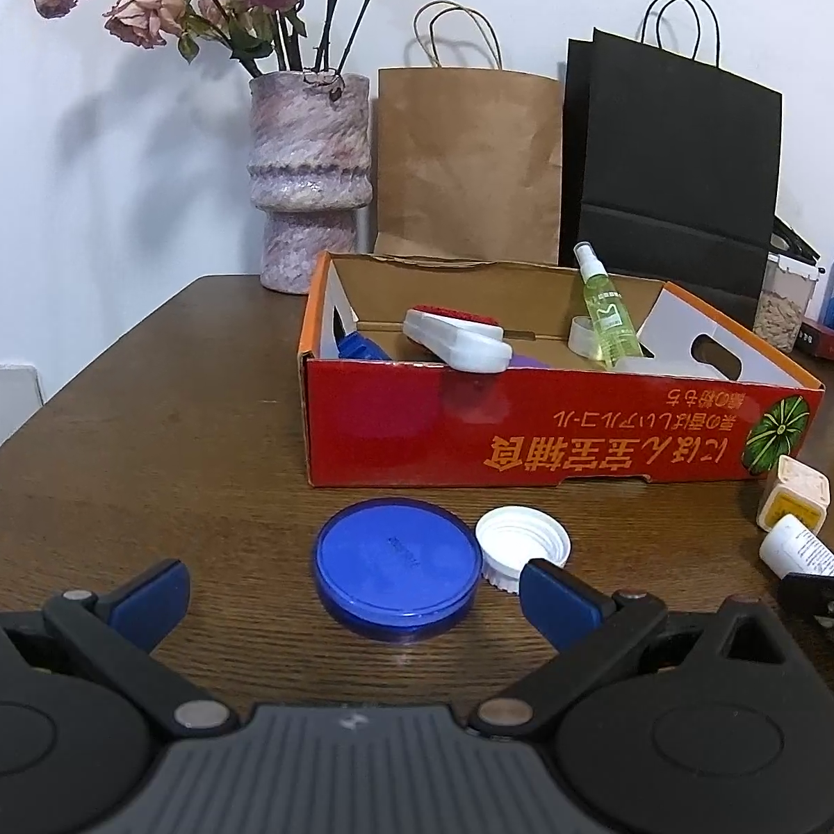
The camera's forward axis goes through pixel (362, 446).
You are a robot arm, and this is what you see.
Report x, y, z in cm for the pink vase, relative to the camera, with axes x right, y down, z forward.
(-4.4, -27.2, 45.0)
Express the location of the round blue lid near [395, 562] relative to the camera as a 3D vector in cm, with the axes being x right, y down, z forward.
(1.5, 4.9, 19.7)
